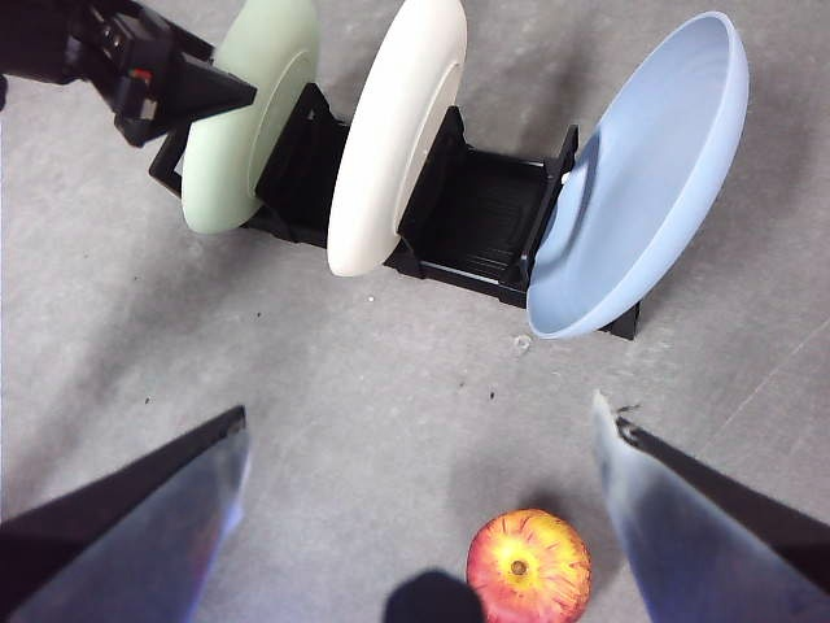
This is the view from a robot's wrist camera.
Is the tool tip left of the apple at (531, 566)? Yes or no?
Yes.
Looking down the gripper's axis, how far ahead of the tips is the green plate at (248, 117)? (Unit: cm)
30.1 centimeters.
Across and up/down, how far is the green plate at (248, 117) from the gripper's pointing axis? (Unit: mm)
118 millimeters to the left, then 50 millimeters up.
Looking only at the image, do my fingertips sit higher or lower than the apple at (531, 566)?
Higher.
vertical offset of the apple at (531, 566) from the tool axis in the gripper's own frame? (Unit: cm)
17.9 centimeters down.
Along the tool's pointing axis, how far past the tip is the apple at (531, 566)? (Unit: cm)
13.7 centimeters.
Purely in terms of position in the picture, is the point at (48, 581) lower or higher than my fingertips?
Lower.
